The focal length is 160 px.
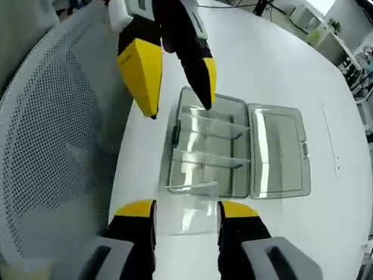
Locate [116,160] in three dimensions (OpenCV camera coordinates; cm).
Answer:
(-11.5, 3.5, 24.5)

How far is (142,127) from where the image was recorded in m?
0.262

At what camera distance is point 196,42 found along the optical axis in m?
0.128

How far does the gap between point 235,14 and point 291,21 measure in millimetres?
4249

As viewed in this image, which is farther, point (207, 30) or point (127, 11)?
point (207, 30)

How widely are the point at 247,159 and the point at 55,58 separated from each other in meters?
0.307

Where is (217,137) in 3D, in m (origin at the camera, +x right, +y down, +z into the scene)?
(0.055, -0.005, 0.280)

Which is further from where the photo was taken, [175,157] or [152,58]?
[175,157]

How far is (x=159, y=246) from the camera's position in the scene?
0.665 feet

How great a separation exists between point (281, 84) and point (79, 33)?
490 millimetres

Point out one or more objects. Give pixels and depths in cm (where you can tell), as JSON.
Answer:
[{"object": "clear divider", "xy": [193, 212]}, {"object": "open clear fixture box", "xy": [207, 144]}, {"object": "counter", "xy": [283, 60], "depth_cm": 44.1}, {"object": "mesh chair", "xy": [48, 135]}]

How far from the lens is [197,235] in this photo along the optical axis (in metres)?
0.220

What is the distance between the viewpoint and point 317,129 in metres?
0.361

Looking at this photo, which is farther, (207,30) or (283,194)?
(207,30)

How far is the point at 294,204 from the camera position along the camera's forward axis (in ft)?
0.877

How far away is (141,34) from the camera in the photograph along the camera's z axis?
76 mm

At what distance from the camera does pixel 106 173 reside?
0.234 metres

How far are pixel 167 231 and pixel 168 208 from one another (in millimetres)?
37
